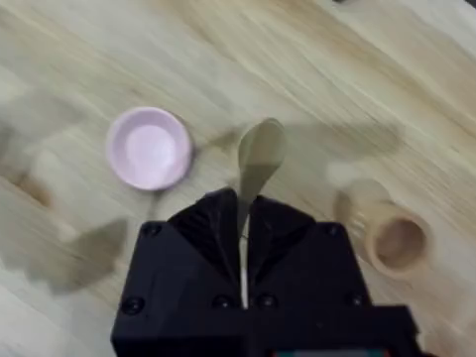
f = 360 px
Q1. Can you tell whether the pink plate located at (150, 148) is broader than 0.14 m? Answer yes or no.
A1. no

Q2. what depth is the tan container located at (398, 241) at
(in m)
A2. It's 0.323 m away.

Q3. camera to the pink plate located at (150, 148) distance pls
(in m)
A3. Around 0.354 m.

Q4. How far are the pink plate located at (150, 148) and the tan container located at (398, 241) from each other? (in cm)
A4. It comes to 24.6 cm.

